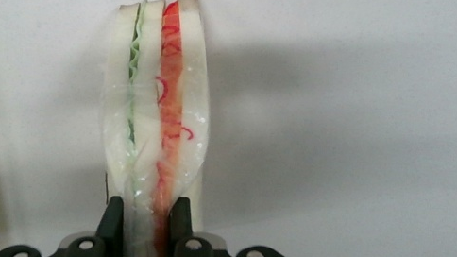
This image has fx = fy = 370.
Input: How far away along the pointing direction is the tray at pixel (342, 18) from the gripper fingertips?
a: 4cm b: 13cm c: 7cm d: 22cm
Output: c: 7cm
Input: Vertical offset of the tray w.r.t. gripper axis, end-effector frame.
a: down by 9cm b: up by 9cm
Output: b: up by 9cm
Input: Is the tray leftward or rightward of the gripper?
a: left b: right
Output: b: right
